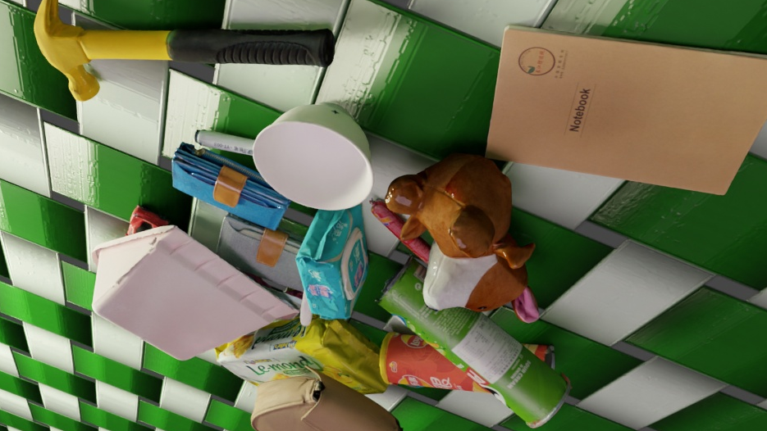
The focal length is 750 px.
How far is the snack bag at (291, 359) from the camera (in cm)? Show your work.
Opposite edges: (216, 350), (380, 364)
Physical size across the view ≈ 24.2 cm
Size in pixels = √((380 - 216)² + (364 - 350)²) = 165 px
Depth = focal length × physical size / size in pixels = 750 × 24.2 / 165 = 110.0 cm
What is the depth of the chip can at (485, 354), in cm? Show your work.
Opposite edges: (394, 276), (559, 410)
Physical size across the view ≈ 24.4 cm
Size in pixels = √((559 - 394)² + (410 - 276)²) = 213 px
Depth = focal length × physical size / size in pixels = 750 × 24.4 / 213 = 85.9 cm
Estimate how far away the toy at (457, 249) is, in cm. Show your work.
Opposite edges: (456, 154), (456, 307)
Physical size across the view ≈ 15.2 cm
Size in pixels = 307 - 154 = 153 px
Depth = focal length × physical size / size in pixels = 750 × 15.2 / 153 = 74.5 cm
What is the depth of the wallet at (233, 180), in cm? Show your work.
Opposite edges: (172, 160), (286, 210)
Physical size across the view ≈ 13.8 cm
Size in pixels = √((286 - 172)² + (210 - 160)²) = 124 px
Depth = focal length × physical size / size in pixels = 750 × 13.8 / 124 = 83.5 cm
